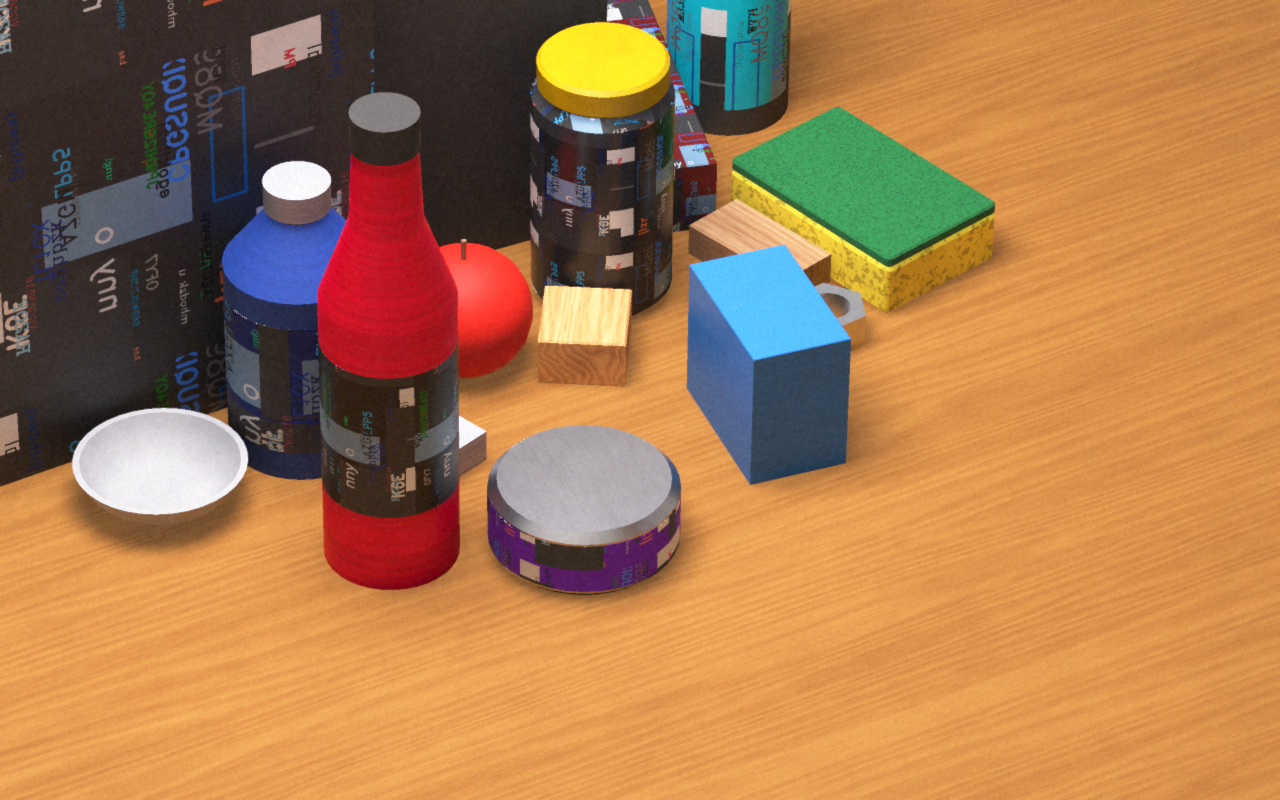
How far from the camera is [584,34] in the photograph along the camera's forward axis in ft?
8.66

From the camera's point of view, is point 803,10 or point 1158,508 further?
point 803,10

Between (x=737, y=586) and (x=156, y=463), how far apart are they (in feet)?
0.89

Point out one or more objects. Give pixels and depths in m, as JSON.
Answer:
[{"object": "bottle", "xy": [279, 320], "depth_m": 2.527}, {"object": "can", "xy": [583, 510], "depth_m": 2.506}]

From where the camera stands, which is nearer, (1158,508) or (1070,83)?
(1158,508)

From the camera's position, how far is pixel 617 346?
8.608 feet

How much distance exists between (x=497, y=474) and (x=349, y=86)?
0.614ft

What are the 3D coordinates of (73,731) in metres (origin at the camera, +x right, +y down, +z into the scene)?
(-0.240, 0.140, 2.437)

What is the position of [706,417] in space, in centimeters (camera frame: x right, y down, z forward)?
(3.0, 0.8, 261.8)

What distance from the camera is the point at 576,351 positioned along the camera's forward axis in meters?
2.63

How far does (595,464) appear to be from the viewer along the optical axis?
8.310 ft

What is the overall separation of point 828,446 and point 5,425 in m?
0.37

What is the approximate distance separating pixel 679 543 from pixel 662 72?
0.733 ft

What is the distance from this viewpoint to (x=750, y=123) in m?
2.80

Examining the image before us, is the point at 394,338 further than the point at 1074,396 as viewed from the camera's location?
No

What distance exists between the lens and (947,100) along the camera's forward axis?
2.83 meters

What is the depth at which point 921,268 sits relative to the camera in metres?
2.69

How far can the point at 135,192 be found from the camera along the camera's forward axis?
2.52 metres
